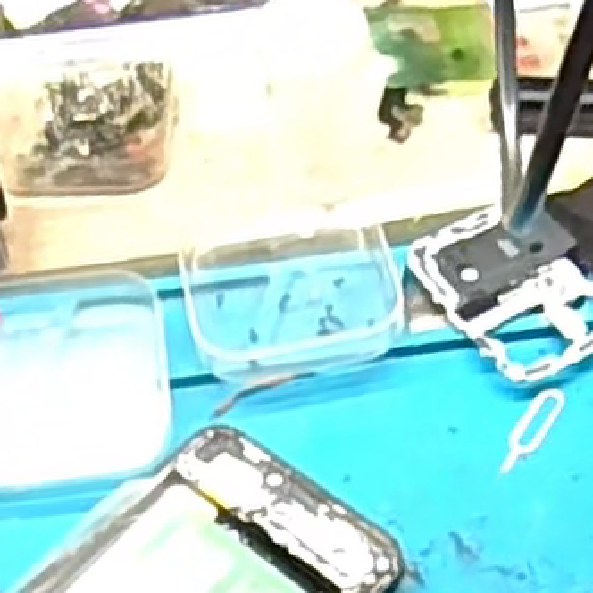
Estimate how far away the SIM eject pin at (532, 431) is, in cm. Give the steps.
Endpoints: (557, 388), (503, 475)
Actual span ~ 3.0 cm
Span in the image = sqrt((557 - 503)**2 + (475 - 388)**2) = 102 px
Focal length ~ 1270 px
Depth = focal length * actual span / span in the image = 1270 * 3.0 / 102 = 37.4 cm
